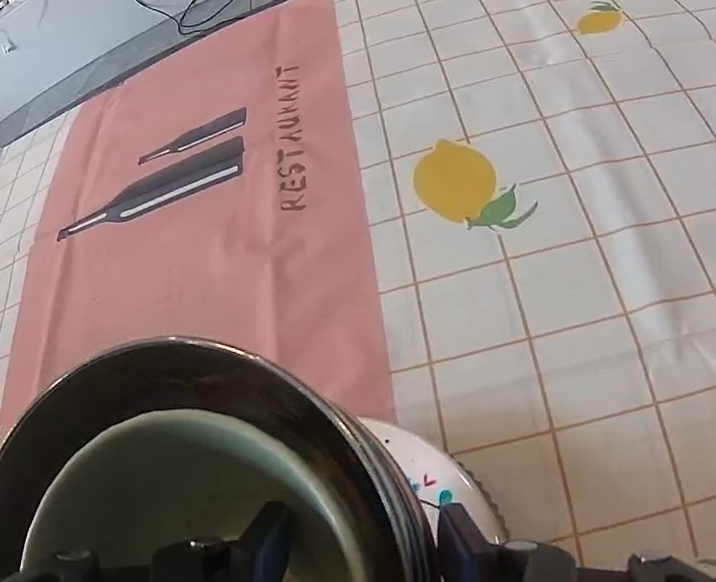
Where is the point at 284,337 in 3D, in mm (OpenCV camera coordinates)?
(-39, 24, 322)

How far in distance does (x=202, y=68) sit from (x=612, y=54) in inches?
13.70

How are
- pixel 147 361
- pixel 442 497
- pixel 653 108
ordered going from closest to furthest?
1. pixel 147 361
2. pixel 442 497
3. pixel 653 108

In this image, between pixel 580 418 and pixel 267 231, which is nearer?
pixel 580 418

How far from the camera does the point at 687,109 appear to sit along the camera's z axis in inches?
12.55

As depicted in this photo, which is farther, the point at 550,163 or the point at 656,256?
the point at 550,163

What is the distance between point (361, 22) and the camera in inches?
18.45

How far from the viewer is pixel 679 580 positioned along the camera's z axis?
7.4 cm

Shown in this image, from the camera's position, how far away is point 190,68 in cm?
52.4

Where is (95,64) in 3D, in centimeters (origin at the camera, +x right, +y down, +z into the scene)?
(-77.1, -69.4, 158.8)

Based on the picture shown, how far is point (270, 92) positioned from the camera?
45.2 centimetres

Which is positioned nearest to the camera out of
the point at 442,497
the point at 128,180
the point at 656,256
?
the point at 442,497

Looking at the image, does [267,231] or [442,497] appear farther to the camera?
[267,231]

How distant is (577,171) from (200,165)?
26.3cm

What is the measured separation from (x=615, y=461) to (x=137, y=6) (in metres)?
1.71

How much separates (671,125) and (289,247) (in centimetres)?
24.1

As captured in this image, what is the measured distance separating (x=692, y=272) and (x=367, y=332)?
0.17 metres

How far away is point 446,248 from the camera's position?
319 millimetres

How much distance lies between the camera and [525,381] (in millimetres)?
266

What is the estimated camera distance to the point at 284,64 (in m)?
0.47

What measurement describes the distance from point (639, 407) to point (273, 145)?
0.29m

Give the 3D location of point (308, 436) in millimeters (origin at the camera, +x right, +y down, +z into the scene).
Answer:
(-11, 31, 127)

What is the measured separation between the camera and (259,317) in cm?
33.6
